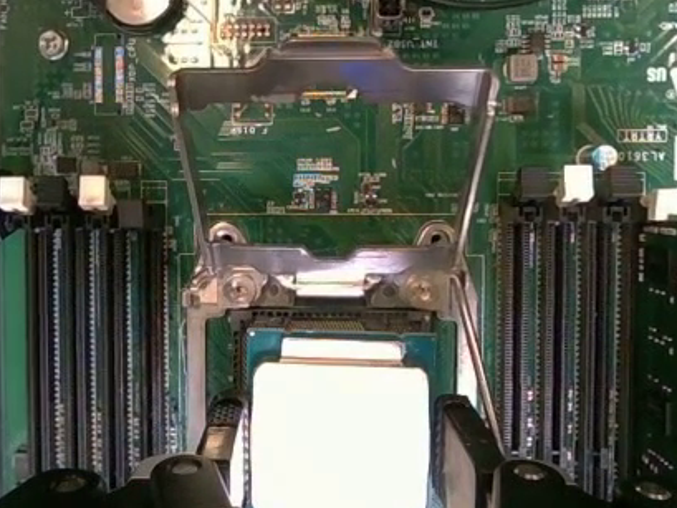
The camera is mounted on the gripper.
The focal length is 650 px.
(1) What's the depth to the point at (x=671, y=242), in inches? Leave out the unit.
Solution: 6.0
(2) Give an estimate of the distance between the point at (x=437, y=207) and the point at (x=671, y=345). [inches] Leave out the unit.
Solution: 2.4
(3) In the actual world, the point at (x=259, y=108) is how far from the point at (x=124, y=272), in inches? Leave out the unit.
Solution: 2.2
